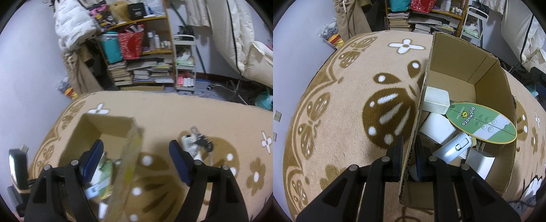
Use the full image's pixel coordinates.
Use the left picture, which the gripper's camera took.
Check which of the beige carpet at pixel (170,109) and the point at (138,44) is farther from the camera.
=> the point at (138,44)
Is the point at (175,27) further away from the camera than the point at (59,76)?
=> no
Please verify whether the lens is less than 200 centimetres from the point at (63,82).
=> yes
